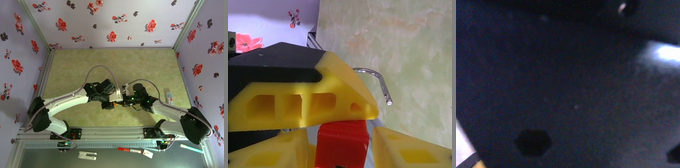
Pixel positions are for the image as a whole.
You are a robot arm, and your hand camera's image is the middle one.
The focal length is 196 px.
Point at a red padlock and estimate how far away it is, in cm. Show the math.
Pixel: (342, 158)
Opposite edges: (316, 150), (367, 150)
Size in pixels = 367 − 316 = 51 px
Real size ≈ 2.0 cm
Distance = focal length × real size / size in pixels = 196 × 2.0 / 51 = 7.7 cm
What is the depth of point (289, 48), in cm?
10.2
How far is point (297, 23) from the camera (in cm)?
69.6
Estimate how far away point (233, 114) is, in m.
0.069
